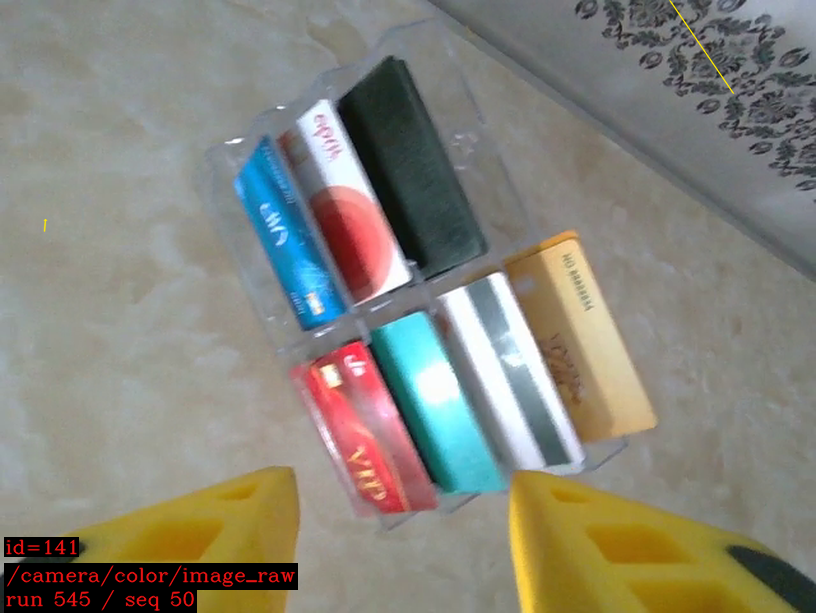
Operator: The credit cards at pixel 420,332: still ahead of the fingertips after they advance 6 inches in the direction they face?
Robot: No
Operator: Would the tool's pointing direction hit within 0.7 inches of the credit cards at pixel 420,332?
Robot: No
